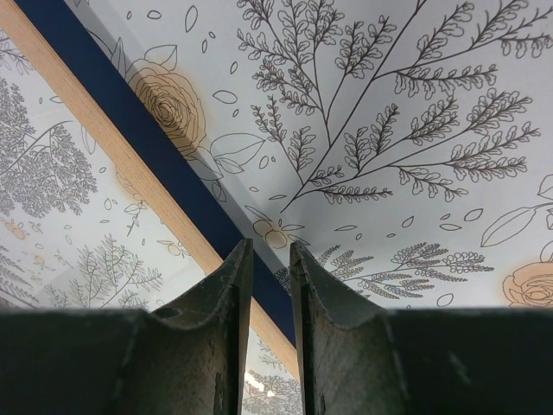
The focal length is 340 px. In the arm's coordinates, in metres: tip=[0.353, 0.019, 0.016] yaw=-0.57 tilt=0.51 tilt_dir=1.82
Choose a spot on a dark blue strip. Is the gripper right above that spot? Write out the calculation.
Dark blue strip: at (50, 16)
Spot straight below the gripper: (275, 240)
Error right in the image ≈ -0.086 m
Error up in the image ≈ 0.089 m
Image right, in the arm's axes = (cos(yaw), sin(yaw)) = (cos(-0.57), sin(-0.57)) = (0.842, -0.540)
Image up, in the arm's axes = (-sin(yaw), cos(yaw)) = (0.540, 0.842)
Move = error right × image right + error up × image up = -0.086 × (0.842, -0.540) + 0.089 × (0.540, 0.842) = (-0.024, 0.121) m
Target = tip + move = (0.353, 0.019) + (-0.024, 0.121) = (0.329, 0.140) m
Distance to move = √((-0.024)² + 0.121²) = 0.123 m
Lined up (within 0.02 m)? 0.123 ≥ 0.02, so no
